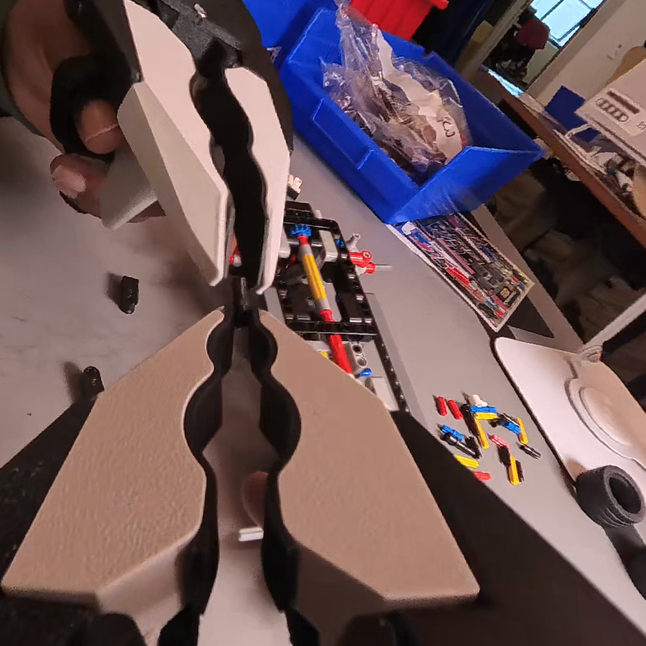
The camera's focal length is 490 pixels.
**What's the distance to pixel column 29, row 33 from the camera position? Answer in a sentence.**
The estimated depth of pixel column 29, row 33 from the camera is 8.6 inches.

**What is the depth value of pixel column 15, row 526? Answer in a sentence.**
The camera sees pixel column 15, row 526 at a depth of 2.5 inches.

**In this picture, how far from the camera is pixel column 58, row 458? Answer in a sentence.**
The distance from the camera to pixel column 58, row 458 comes out to 3.0 inches.

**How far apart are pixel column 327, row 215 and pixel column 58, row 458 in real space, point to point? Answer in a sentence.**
distance from pixel column 327, row 215 to pixel column 58, row 458 is roughly 16.5 inches

